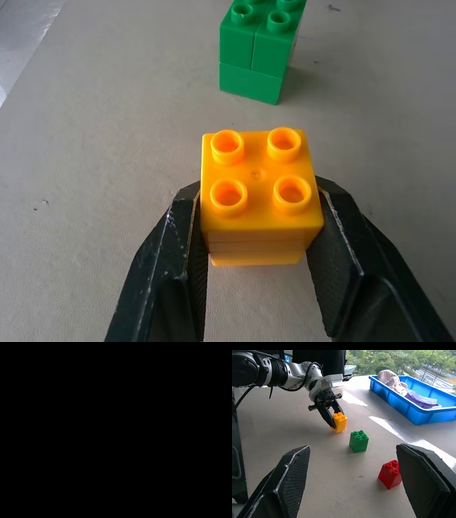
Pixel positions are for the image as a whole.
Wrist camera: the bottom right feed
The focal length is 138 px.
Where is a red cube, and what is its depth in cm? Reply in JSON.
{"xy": [390, 474], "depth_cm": 23.8}
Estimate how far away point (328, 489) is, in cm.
23.6
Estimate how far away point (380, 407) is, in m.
0.515
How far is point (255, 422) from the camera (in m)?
0.376
